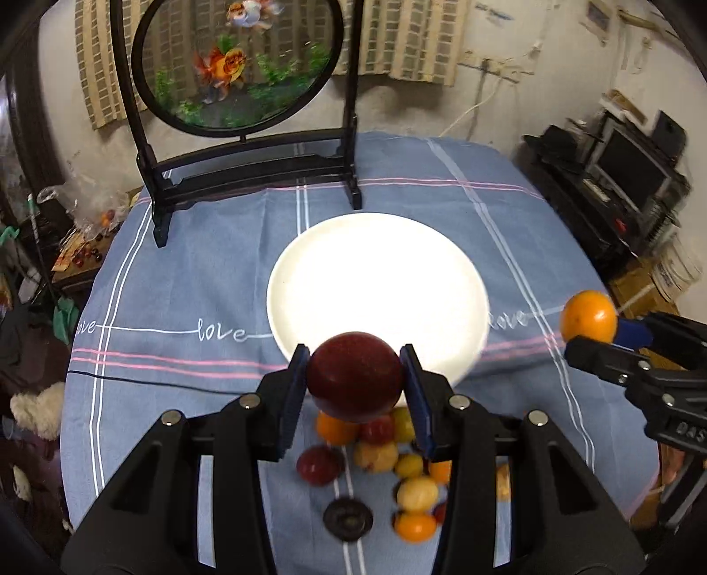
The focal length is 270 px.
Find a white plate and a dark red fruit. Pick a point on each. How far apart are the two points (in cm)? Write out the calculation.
White plate: pixel (309, 266), depth ~ 33.6 cm
Dark red fruit: pixel (354, 376), depth ~ 9.6 cm
Difference in the image plane ~ 7.6 cm
Depth difference = 33.6 - 9.6 = 24.0 cm
Straight-line distance = sqrt(difference in the image plane**2 + depth difference**2) = sqrt(7.6**2 + 24.0**2) = 25.2 cm
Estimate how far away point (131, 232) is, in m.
0.360
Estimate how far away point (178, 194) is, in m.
0.385
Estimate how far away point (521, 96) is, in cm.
86.3
